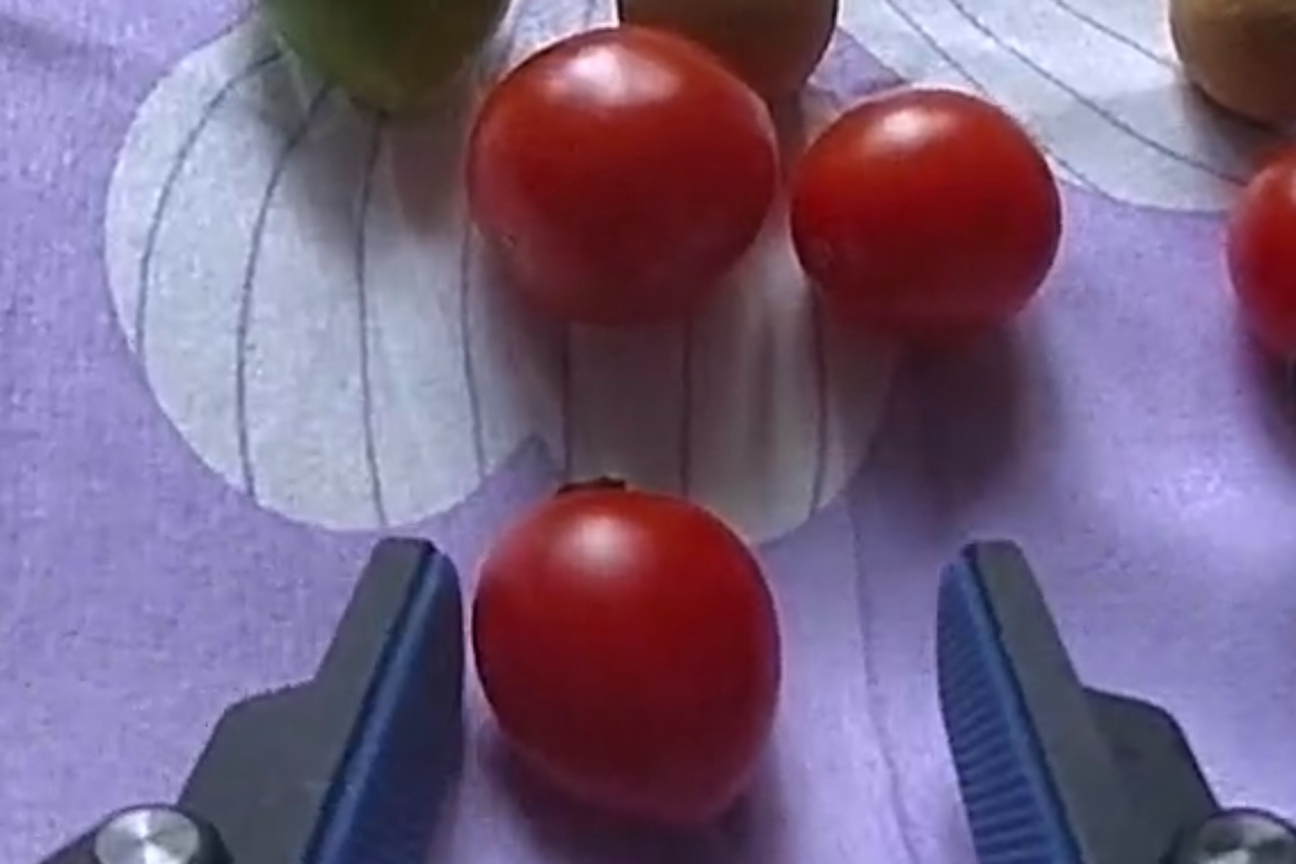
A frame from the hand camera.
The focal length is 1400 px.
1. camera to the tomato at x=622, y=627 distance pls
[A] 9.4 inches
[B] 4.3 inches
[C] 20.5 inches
[B] 4.3 inches
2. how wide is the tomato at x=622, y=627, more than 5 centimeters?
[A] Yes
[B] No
[B] No
